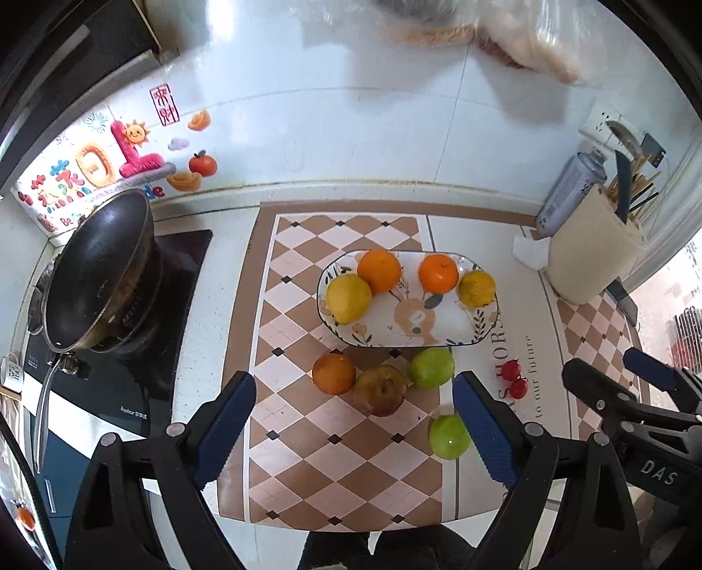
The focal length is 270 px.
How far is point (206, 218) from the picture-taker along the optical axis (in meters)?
0.494

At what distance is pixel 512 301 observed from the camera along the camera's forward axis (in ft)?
1.350

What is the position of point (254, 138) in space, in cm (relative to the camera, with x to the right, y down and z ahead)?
(-16.7, -27.0, 37.5)

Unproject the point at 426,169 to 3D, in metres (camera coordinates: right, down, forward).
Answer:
(0.136, -0.239, 0.446)

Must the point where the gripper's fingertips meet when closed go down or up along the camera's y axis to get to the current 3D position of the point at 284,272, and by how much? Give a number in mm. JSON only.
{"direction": "up", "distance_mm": 75}

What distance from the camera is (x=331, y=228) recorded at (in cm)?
47.5

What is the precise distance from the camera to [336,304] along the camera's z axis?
0.345m

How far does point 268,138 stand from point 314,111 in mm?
94

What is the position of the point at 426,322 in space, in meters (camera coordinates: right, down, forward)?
(0.109, 0.036, 0.385)

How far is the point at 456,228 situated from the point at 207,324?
479 mm

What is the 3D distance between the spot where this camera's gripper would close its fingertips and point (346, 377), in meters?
0.193

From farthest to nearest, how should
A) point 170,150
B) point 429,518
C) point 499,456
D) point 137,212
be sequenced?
point 170,150 → point 137,212 → point 429,518 → point 499,456

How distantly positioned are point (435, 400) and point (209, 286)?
0.406 meters

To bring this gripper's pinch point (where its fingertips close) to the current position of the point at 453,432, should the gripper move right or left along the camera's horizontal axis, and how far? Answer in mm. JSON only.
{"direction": "right", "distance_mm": 121}

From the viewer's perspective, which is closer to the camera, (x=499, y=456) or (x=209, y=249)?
(x=499, y=456)

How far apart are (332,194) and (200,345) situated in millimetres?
360

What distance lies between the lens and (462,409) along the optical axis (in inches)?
3.93

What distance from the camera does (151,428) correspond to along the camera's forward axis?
0.298 m

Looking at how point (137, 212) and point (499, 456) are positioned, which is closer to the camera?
point (499, 456)

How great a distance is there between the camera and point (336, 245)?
457 mm

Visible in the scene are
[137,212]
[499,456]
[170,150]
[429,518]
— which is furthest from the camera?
[170,150]

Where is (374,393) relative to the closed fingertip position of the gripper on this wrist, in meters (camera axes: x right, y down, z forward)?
(0.025, 0.076, 0.165)

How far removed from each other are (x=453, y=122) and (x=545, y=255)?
0.301 meters

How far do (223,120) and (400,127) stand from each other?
292 mm

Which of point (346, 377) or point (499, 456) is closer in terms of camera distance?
point (499, 456)

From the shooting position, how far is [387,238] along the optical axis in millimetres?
466

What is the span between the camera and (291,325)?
39.0 cm
